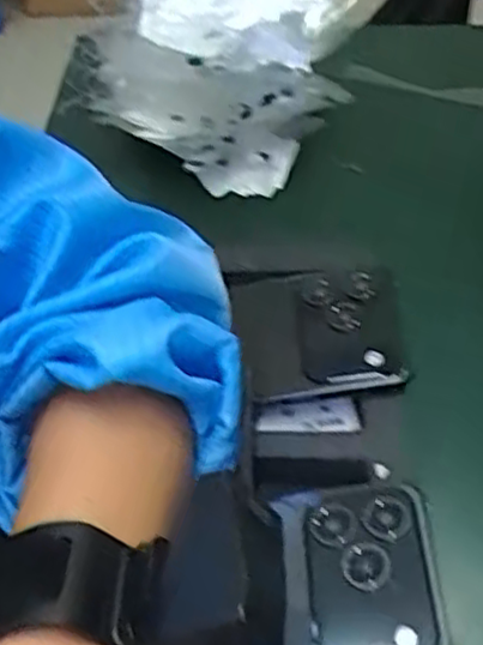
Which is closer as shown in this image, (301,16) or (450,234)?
(301,16)

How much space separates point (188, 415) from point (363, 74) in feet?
1.212

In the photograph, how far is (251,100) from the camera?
1.556 feet

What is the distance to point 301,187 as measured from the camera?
68.3 centimetres

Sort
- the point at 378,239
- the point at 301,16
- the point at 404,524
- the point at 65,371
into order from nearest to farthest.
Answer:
the point at 65,371 < the point at 404,524 < the point at 301,16 < the point at 378,239

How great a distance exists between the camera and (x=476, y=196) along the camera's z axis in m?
0.577

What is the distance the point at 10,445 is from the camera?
11.52 inches

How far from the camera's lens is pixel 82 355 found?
26.9 cm

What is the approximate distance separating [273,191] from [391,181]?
0.152 meters

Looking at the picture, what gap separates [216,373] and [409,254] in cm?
37.4

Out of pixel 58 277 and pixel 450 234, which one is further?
pixel 450 234

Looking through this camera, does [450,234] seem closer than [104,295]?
No

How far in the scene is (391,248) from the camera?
647 millimetres

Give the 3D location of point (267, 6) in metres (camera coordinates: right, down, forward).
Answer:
(0.017, -0.200, 0.509)

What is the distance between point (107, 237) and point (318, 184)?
1.288 ft

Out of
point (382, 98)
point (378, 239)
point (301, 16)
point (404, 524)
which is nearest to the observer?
point (404, 524)

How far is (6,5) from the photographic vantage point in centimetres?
202.3

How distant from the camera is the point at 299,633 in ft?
0.932

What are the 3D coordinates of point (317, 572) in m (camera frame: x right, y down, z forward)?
(0.028, 0.093, 0.298)

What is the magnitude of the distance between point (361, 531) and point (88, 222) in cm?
15.5

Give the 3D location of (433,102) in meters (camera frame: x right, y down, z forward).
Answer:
(0.132, -0.152, 0.551)

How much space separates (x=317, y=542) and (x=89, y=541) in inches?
3.82

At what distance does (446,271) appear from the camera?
635 millimetres
